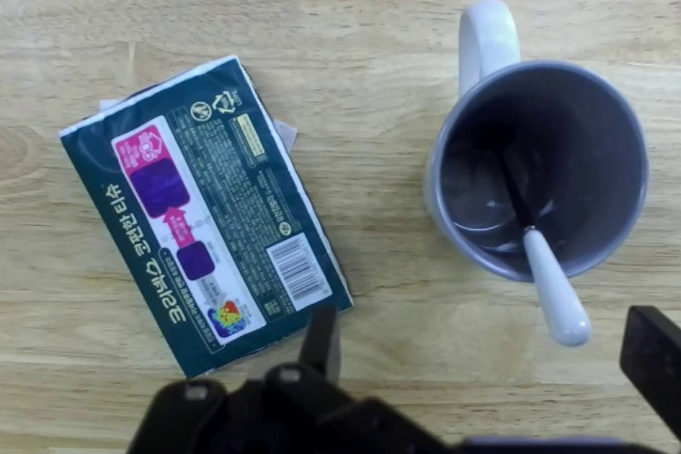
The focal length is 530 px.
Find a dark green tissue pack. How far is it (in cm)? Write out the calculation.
Location: (209, 216)
Edges: (152, 86), (278, 341)
Apparent span = sqrt((278 - 152)**2 + (341 - 86)**2) = 284 px
Physical span ~ 15.9 cm
Depth = focal length * physical span / apparent span = 530 * 15.9 / 284 = 29.7 cm
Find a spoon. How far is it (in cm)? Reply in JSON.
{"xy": [555, 288], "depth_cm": 18.3}
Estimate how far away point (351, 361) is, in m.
0.340
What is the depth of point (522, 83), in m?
0.216
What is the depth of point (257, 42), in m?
0.317
